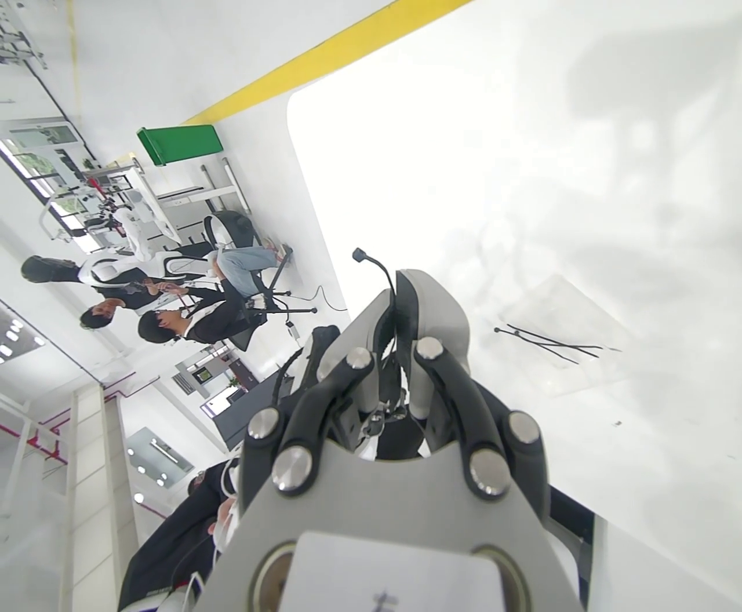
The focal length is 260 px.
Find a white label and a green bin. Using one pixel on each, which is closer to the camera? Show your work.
White label: pixel (336, 572), depth ≈ 4.4 cm
Green bin: pixel (166, 145), depth ≈ 189.5 cm
Comparison: 4.4 < 189.5
Closer: white label
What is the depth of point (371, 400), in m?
0.09
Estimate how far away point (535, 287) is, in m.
0.26
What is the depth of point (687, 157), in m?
0.16
